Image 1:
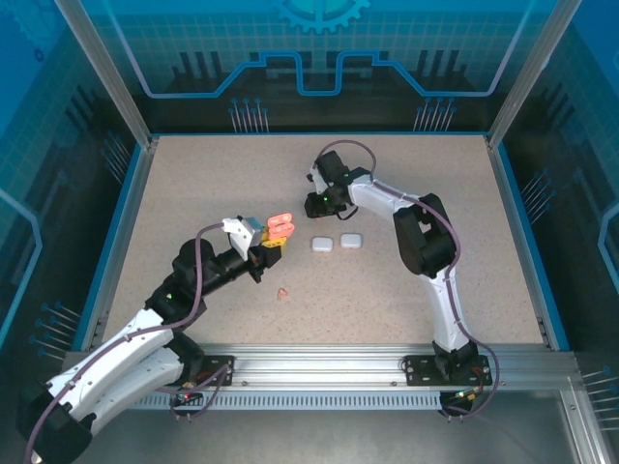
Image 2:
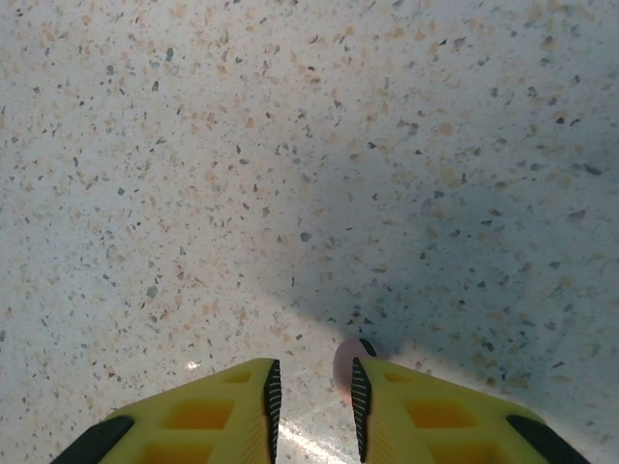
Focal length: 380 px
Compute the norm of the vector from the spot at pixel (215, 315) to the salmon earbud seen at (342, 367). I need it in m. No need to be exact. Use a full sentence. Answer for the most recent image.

Taking depth into account, the spot at pixel (215, 315) and the salmon earbud seen at (342, 367) are 0.05 m apart.

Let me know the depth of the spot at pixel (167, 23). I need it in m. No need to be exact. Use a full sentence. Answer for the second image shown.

The image puts the spot at pixel (167, 23) at a depth of 0.13 m.

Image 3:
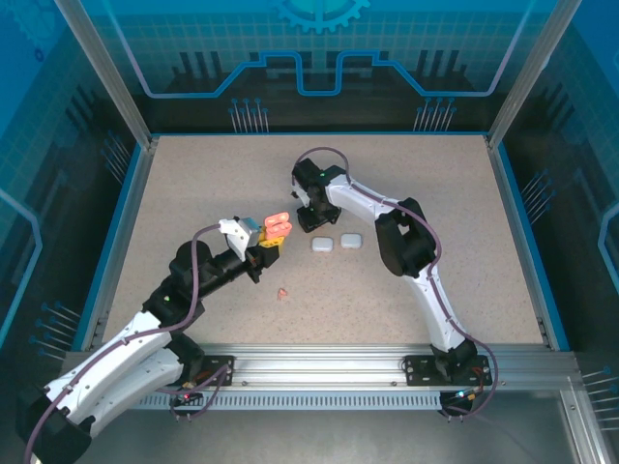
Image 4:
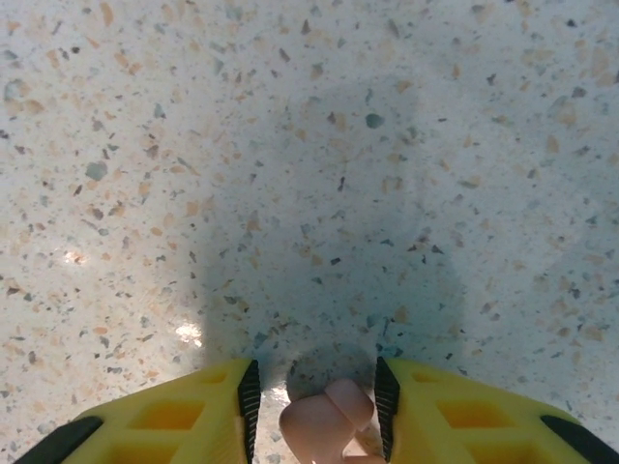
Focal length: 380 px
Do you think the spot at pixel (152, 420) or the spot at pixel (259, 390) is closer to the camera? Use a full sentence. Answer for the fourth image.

Measured from the camera, the closer of the spot at pixel (152, 420) and the spot at pixel (259, 390) is the spot at pixel (152, 420).

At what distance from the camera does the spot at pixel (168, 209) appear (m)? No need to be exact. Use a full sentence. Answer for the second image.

The spot at pixel (168, 209) has a depth from the camera of 0.13 m.

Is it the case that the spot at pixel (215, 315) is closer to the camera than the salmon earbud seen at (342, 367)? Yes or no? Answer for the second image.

No

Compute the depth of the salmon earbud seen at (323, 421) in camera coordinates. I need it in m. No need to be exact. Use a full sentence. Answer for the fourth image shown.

From where the picture was taken, the salmon earbud seen at (323, 421) is about 0.08 m away.

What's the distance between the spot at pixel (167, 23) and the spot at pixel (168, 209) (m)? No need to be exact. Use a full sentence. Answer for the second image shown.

Taking depth into account, the spot at pixel (167, 23) and the spot at pixel (168, 209) are 0.06 m apart.

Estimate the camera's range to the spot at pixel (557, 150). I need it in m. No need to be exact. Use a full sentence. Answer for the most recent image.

The camera is separated from the spot at pixel (557, 150) by 0.08 m.

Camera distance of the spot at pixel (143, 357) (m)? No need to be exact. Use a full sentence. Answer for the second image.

The depth at the spot at pixel (143, 357) is 0.14 m.

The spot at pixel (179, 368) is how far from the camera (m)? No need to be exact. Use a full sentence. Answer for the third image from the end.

From the look of it, the spot at pixel (179, 368) is 0.13 m from the camera.

